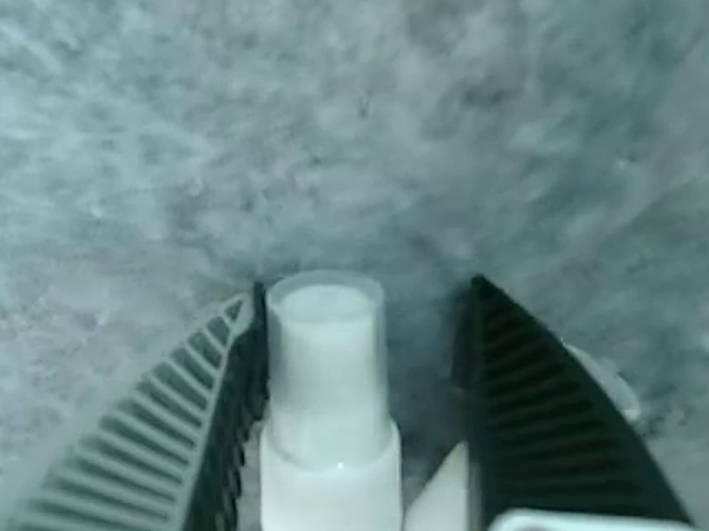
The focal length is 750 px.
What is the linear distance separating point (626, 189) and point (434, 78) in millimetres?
34

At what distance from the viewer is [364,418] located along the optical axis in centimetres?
11.6

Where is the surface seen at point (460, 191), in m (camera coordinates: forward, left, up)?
(0.113, -0.016, 0.011)

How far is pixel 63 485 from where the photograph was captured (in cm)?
8.8

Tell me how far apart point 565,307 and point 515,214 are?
1.9 centimetres

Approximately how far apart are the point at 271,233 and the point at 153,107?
2.5 centimetres

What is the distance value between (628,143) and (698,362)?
0.138ft

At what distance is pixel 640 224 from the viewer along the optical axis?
11.6cm

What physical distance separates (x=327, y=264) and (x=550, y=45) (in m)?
0.046

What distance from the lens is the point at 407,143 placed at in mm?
109

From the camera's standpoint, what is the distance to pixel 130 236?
0.114 m

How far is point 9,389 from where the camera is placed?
12.7cm

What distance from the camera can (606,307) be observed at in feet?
0.401

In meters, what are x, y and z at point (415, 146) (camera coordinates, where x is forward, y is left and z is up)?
(0.109, -0.009, 0.017)

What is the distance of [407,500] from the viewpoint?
0.141m

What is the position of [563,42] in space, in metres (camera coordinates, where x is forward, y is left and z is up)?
(0.103, -0.029, 0.031)

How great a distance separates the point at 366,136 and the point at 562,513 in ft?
0.184

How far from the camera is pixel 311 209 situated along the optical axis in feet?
0.372
